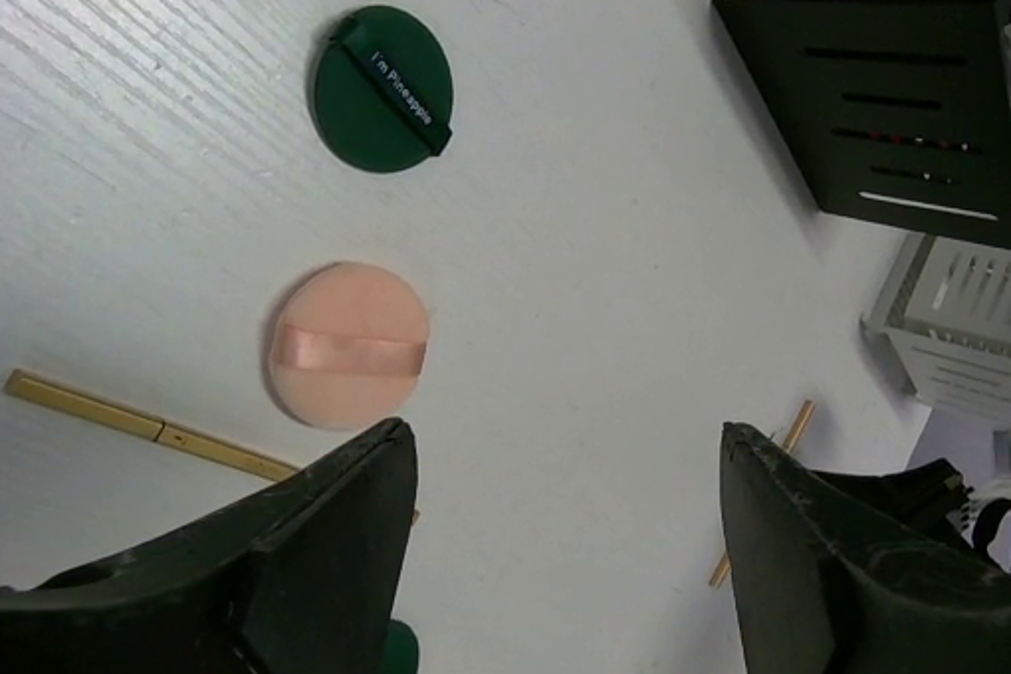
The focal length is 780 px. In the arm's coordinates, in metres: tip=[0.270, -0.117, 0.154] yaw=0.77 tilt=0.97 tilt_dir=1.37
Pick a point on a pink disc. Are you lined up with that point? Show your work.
Pink disc: pixel (351, 332)
Going straight down, the gripper lands at: (217, 289)
Error right in the image ≈ 0.037 m
Error up in the image ≈ -0.022 m
Image right, in the arm's axes = (cos(yaw), sin(yaw)) = (cos(0.77), sin(0.77)) = (0.718, 0.696)
Image up, in the arm's axes = (-sin(yaw), cos(yaw)) = (-0.696, 0.718)
Move = error right × image right + error up × image up = 0.037 × (0.718, 0.696) + (-0.022) × (-0.696, 0.718) = (0.042, 0.010) m
New position = tip + move = (0.270, -0.117) + (0.042, 0.010) = (0.312, -0.107) m
Distance to move = √(0.042² + 0.010²) = 0.043 m
Lined up (within 0.02 m)? 0.043 ≥ 0.02, so no
